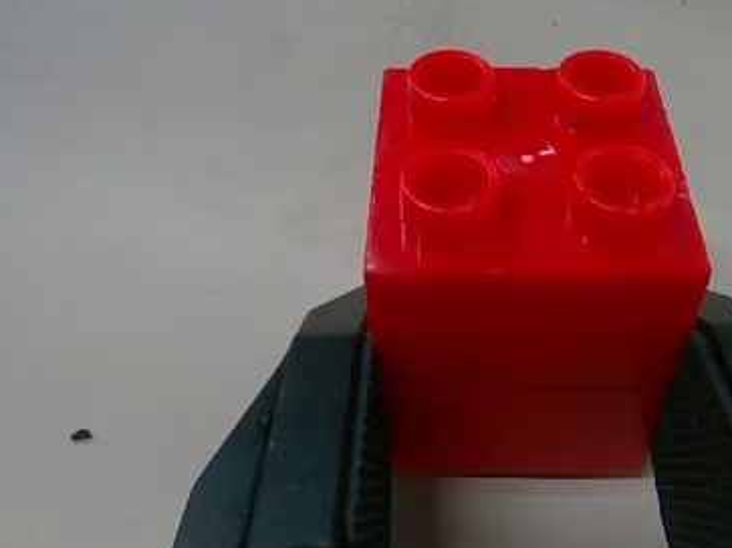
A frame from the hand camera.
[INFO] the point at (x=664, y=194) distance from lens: 7 cm
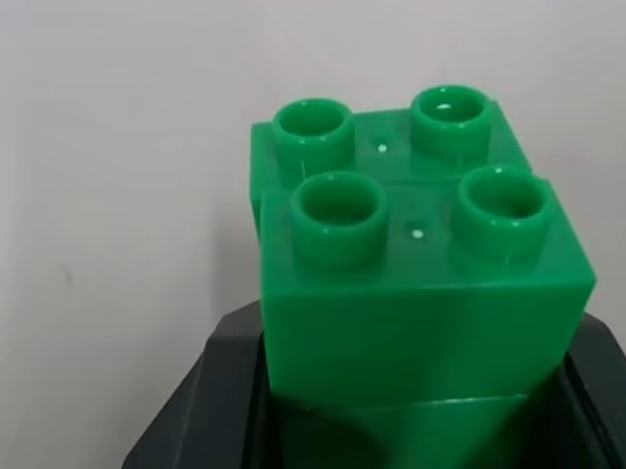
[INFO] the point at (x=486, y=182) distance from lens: 7 cm
